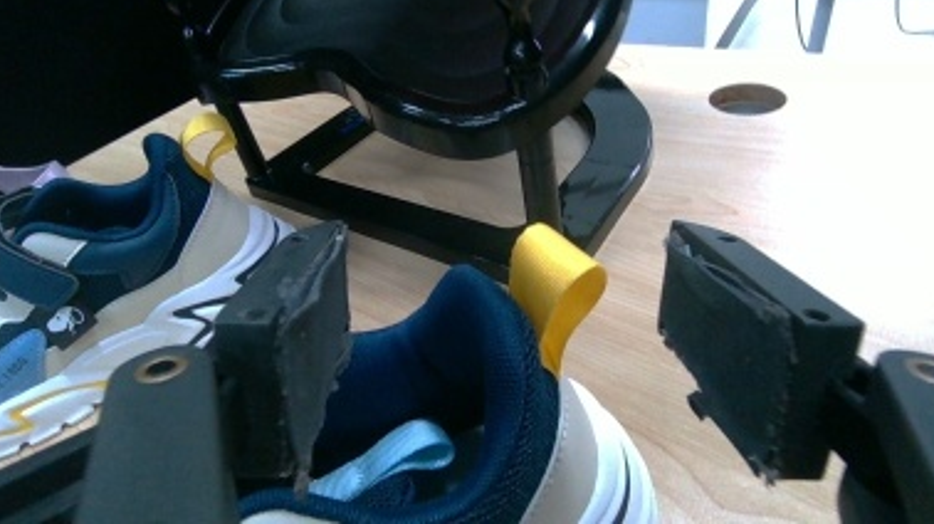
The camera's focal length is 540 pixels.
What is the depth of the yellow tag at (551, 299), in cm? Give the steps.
Real span ≈ 2.1 cm
Edge pixels: (509, 277), (583, 316)
Span in the image = √((583 − 509)² + (316 − 277)²) = 84 px
Depth = focal length × real span ÷ span in the image = 540 × 2.1 ÷ 84 = 13.5 cm
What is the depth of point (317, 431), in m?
0.082
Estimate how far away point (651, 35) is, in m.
1.650
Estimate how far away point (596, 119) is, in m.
0.371
